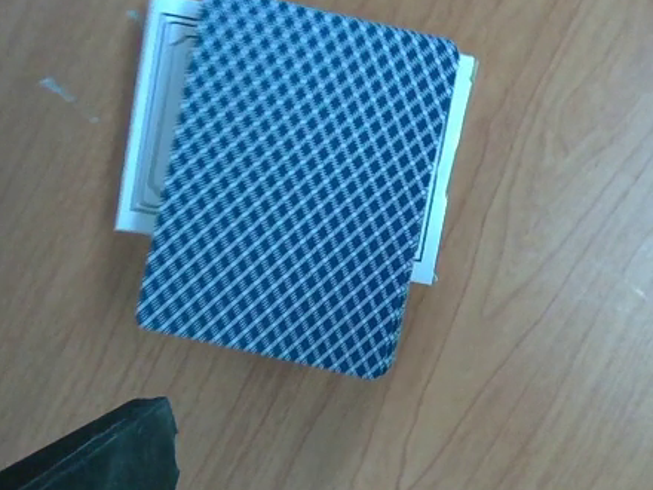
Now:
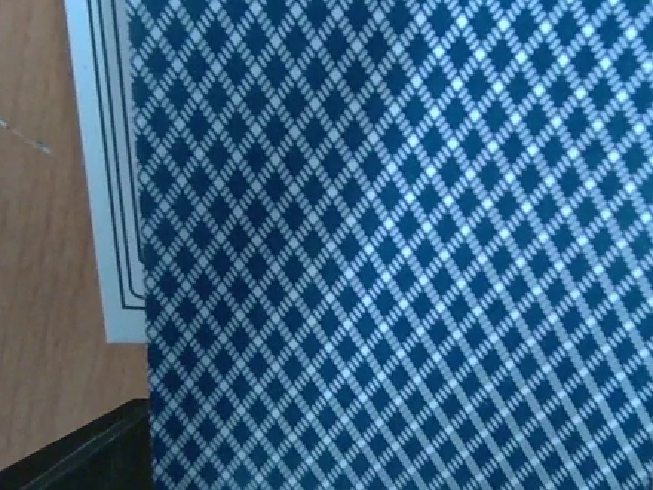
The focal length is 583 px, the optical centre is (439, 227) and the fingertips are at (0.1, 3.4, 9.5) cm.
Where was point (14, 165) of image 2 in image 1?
[69, 125]
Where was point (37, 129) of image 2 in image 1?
[91, 107]
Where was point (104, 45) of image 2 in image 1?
[158, 68]
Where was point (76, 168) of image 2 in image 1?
[110, 133]
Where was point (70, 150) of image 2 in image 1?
[110, 122]
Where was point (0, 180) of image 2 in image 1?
[58, 132]
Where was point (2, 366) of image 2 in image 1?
[21, 250]
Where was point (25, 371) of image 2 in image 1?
[36, 258]
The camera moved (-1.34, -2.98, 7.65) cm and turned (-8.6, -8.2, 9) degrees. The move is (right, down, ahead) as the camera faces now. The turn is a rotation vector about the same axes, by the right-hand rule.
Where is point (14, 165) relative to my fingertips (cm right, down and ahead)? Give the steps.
Match in image 1: (69, 125)
Lens distortion: small
Corrected for the turn = (69, 125) rotated by (8.6, 8.2, -9) degrees = (151, 95)
Shift in x = 151 - 14 = 137 px
Pixels from centre = 151 - 439 = -288 px
Depth = (focal length * move right - pixels from centre * move ahead) / shift = (583 * (-1.34) - (-288) * 7.65) / 137 = (-781.22 - (-2203.2)) / 137 = 1421.98 / 137 = 10.4 cm
Right of the camera = (x - centre x) * depth / focal length = (14 - 439) * 10.4 / 583 = -7.6 cm
Down from the camera = (y - centre y) * depth / focal length = (165 - 227) * 10.4 / 583 = -1.1 cm
Offset = (right, down, depth) - fingertips = (-7.6, -1.1, 10.4) - (0.1, 3.4, 9.5) = (-7.7, -4.5, 0.9) cm
Between the fingers? no
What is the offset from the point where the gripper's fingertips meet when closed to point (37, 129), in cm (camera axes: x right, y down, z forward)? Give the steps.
Match in image 1: (91, 107)
Lens distortion: small
Corrected for the turn = (91, 107) rotated by (8.6, 8.2, -9) degrees = (166, 74)
Shift in x = 166 - 37 = 129 px
Pixels from centre = 166 - 439 = -273 px
Depth = (focal length * move right - pixels from centre * move ahead) / shift = (583 * (-1.34) - (-273) * 7.65) / 129 = (-781.22 - (-2088.45)) / 129 = 1307.23 / 129 = 10.1 cm
Right of the camera = (x - centre x) * depth / focal length = (37 - 439) * 10.1 / 583 = -7.0 cm
Down from the camera = (y - centre y) * depth / focal length = (129 - 227) * 10.1 / 583 = -1.7 cm
Offset = (right, down, depth) - fingertips = (-7.0, -1.7, 10.1) - (0.1, 3.4, 9.5) = (-7.1, -5.1, 0.6) cm
Between the fingers? no
